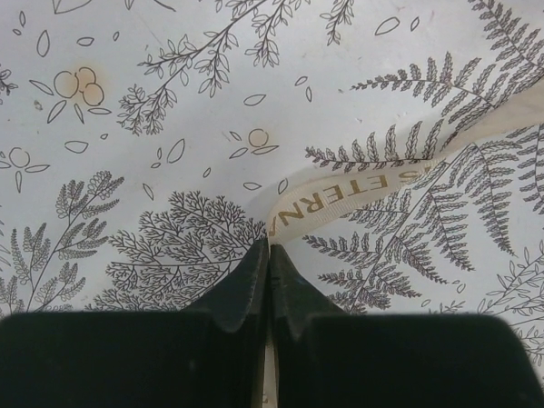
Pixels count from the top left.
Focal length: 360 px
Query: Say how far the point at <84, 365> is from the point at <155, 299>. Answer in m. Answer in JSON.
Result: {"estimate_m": 0.141}
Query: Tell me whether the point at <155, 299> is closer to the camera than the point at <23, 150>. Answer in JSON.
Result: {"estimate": false}
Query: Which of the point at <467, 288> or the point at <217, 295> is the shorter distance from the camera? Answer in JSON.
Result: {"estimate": "point at <217, 295>"}
